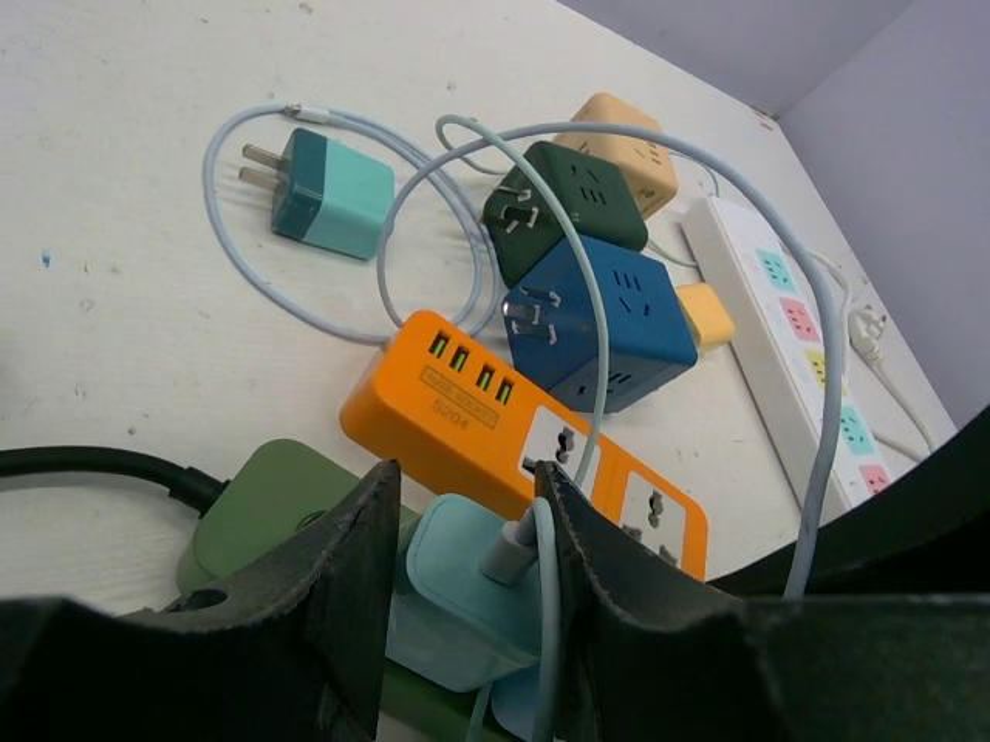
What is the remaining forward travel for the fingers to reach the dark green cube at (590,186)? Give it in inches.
Roughly 7.1 inches
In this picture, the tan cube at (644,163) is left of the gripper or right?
Right
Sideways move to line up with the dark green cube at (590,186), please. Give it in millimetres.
50 millimetres to the right
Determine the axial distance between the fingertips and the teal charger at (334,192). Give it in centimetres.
Roughly 13.0 centimetres
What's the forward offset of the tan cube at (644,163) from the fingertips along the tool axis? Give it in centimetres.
Roughly 23.4 centimetres
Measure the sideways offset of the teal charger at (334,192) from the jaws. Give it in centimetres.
5.8 centimetres to the left
